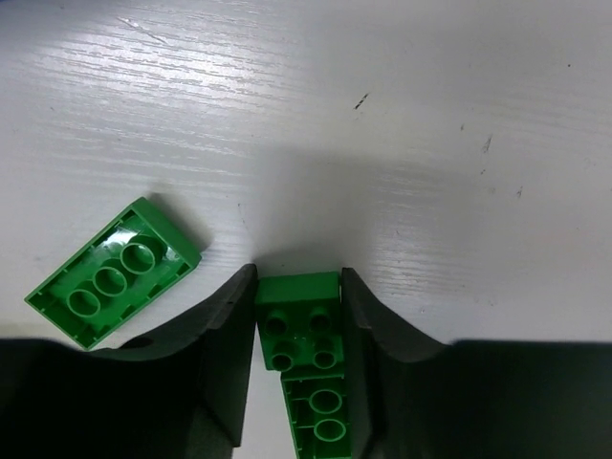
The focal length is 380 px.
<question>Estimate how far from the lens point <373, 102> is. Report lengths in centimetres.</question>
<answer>approx. 12.5 cm</answer>
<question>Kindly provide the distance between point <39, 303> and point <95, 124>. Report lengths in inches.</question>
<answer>approx. 2.9 in</answer>
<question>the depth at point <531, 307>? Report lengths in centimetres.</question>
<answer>approx. 15.4 cm</answer>
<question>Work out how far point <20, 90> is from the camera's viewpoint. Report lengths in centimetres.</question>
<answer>approx. 12.6 cm</answer>
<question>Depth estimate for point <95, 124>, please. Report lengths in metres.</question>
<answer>approx. 0.129 m</answer>
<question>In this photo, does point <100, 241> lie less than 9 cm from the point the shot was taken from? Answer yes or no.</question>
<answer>no</answer>
